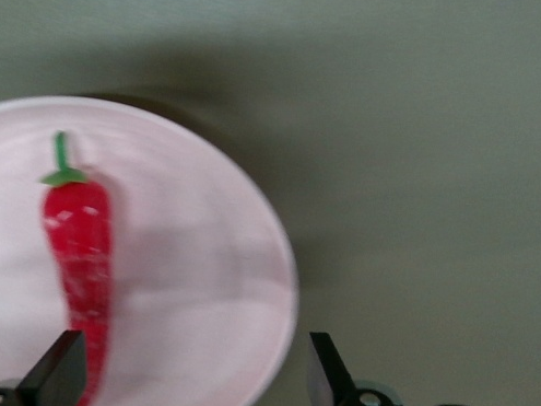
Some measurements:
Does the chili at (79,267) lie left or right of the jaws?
left
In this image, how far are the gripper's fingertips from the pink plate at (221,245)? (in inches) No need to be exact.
2 in
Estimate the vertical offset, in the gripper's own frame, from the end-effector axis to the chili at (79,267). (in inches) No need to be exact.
1 in up
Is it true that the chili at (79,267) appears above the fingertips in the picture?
yes
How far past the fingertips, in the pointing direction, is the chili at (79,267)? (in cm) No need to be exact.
3 cm
